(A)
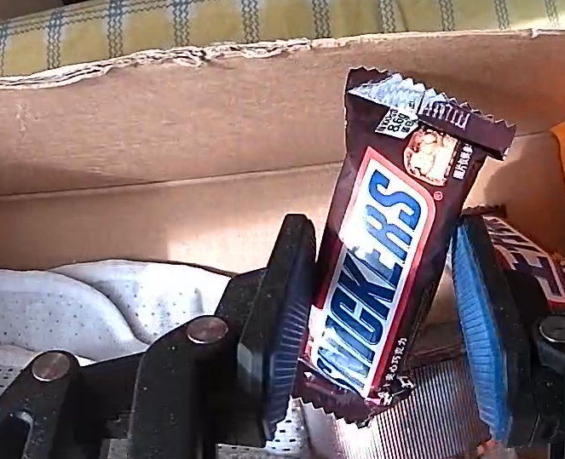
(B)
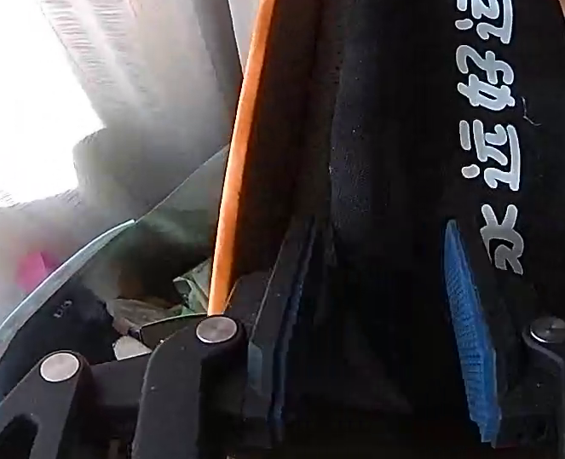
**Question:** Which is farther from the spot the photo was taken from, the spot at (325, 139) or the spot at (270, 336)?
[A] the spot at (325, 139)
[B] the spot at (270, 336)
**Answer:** A

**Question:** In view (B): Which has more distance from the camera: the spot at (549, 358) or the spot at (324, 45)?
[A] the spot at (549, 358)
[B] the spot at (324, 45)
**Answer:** B

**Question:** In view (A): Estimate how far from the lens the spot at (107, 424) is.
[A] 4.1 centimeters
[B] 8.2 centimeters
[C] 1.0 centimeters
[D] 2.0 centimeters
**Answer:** B

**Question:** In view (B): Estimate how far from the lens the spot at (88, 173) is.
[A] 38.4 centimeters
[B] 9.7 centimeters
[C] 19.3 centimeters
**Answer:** A

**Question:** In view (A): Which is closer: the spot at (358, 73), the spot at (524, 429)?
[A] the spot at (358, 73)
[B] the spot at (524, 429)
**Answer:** B

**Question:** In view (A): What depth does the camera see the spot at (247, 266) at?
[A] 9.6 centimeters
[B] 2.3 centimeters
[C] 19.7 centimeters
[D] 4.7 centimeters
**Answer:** C

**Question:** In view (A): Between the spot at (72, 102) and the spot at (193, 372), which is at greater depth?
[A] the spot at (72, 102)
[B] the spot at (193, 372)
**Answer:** A

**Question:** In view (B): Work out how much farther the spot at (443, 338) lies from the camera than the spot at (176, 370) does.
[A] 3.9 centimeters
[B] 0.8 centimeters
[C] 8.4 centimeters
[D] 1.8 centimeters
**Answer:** A

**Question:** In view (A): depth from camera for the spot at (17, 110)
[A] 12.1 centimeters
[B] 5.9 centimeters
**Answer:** A

